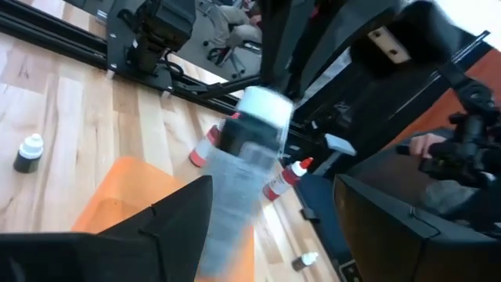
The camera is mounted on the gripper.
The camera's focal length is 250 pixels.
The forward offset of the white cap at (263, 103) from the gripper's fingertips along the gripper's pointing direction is 28 millimetres.
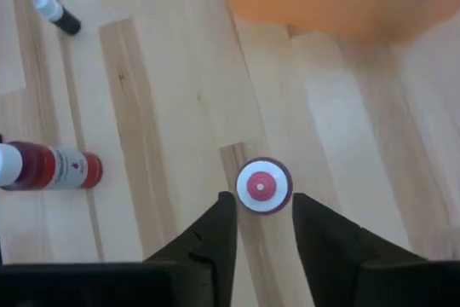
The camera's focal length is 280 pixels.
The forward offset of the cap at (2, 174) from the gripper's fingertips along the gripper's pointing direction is 59 millimetres.
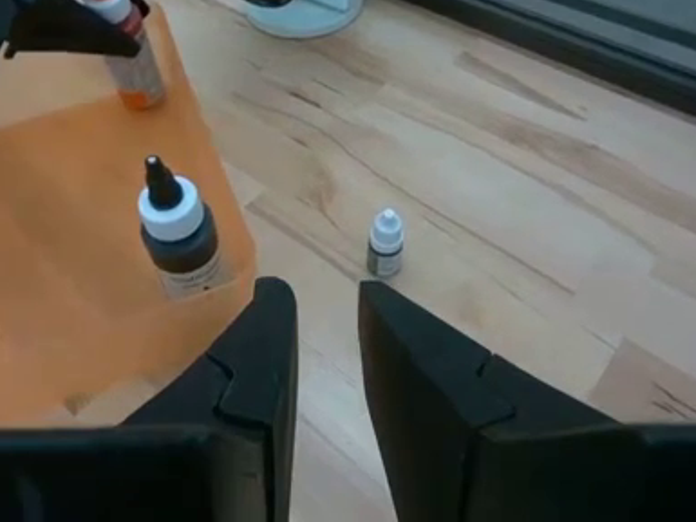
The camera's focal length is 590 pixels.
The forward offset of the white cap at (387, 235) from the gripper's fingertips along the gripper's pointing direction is 194 millimetres.
